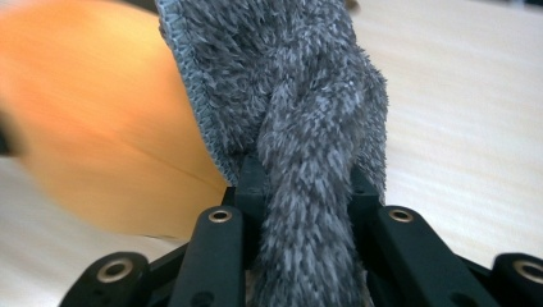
- What is the distance between the camera and the spot at pixel <223, 236>?
- The camera is separated from the spot at pixel <223, 236> by 6.5 cm.
- Could you check if the orange plush @ <96, 147> is closer to the camera than 18 cm? Reply YES or NO.
- YES
- Along the viewing direction, how far away is the grey cloth @ <307, 128>?
- The estimated depth of the grey cloth @ <307, 128> from the camera is 8.1 cm.
- How far into the scene is the spot at pixel <40, 215>, counting from the camera?
- The estimated depth of the spot at pixel <40, 215> from the camera is 18.5 cm.
